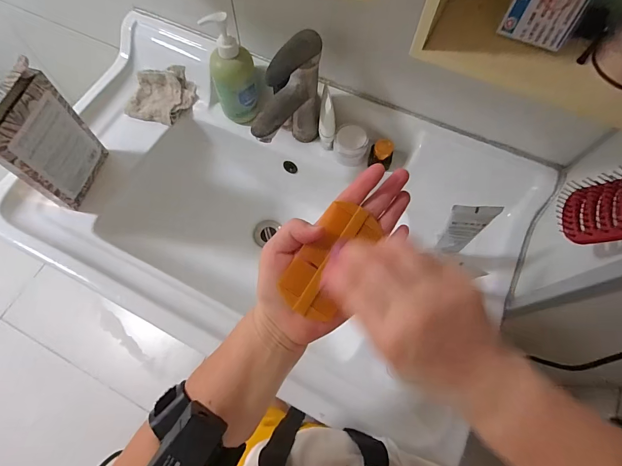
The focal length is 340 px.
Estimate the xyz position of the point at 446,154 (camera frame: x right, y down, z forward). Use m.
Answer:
(0.215, -0.125, 0.547)

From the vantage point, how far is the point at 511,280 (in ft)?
1.624

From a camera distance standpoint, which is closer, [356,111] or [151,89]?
[356,111]

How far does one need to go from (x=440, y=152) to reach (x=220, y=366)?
1.499 feet

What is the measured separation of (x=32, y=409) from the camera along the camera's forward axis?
4.005 feet

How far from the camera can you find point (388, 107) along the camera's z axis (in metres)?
0.558

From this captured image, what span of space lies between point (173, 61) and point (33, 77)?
10.52 inches

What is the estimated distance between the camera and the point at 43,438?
47.86 inches

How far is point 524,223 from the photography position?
0.515 meters

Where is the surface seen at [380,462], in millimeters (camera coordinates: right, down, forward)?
(69, 230, 338)

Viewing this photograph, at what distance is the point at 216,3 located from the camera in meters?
0.535

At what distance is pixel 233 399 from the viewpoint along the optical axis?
0.276 m

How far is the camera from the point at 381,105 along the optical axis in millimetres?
559

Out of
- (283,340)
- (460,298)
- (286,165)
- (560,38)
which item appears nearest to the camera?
(460,298)

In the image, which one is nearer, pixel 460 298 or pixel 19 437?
pixel 460 298

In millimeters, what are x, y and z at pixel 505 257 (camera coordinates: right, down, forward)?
(289, 36, 511)

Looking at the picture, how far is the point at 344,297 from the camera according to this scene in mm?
243

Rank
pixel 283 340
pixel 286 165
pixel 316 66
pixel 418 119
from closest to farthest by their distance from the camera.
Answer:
pixel 283 340 < pixel 316 66 < pixel 418 119 < pixel 286 165

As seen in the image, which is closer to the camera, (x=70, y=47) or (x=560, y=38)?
(x=560, y=38)

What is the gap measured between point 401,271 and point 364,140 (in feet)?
1.297

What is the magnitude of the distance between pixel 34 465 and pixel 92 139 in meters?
1.369

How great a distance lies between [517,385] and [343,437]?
0.766ft

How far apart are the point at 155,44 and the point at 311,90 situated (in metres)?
0.347
